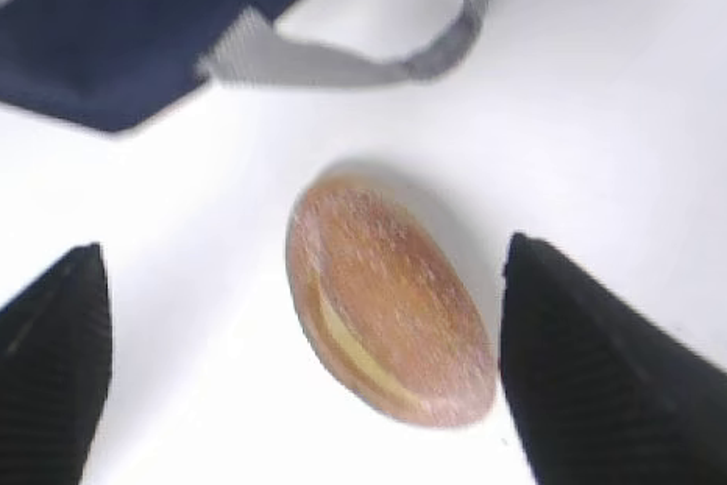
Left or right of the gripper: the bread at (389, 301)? right
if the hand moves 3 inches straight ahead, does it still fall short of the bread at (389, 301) yes
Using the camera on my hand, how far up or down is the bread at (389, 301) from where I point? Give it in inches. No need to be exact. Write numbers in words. down: four inches
